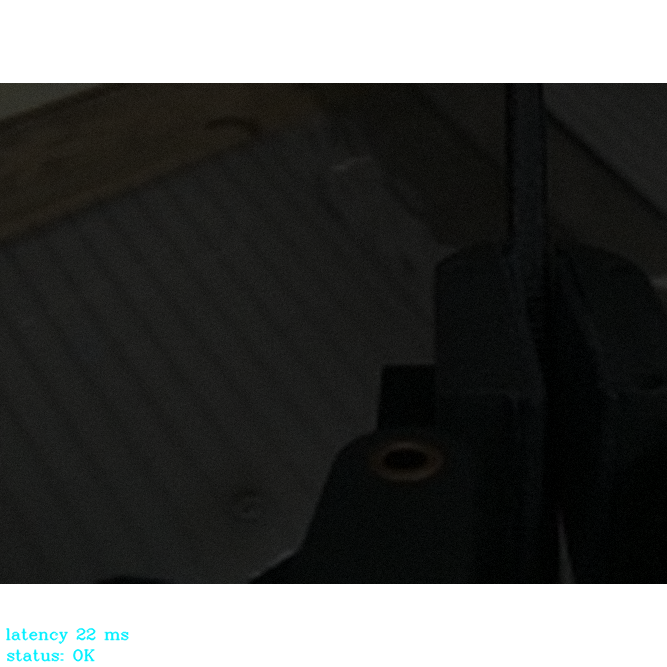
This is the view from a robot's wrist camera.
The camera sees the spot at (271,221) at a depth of 28.9 centimeters.
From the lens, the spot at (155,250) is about 28.1 centimeters away.
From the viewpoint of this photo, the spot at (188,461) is 24.2 centimeters away.
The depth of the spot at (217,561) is 22.8 centimeters.
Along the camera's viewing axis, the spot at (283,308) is 27.0 centimeters out.
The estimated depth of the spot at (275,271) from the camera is 27.7 centimeters.
